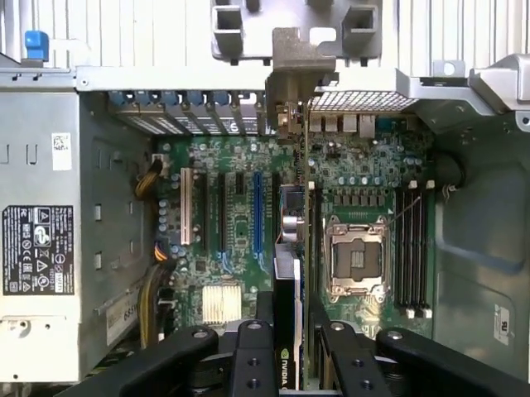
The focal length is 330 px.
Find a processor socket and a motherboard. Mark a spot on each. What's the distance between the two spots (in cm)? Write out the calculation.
Processor socket: pixel (356, 248), depth ≈ 37.7 cm
Motherboard: pixel (221, 184), depth ≈ 37.1 cm
Difference in the image plane ≈ 17.1 cm
Depth difference = 37.7 - 37.1 = 0.6 cm
Straight-line distance = √(difference in the image plane² + depth difference²) = √(17.1² + 0.6²) = 17.1 cm
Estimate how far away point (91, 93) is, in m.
0.243
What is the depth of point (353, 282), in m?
0.378
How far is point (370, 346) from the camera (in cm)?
11.3
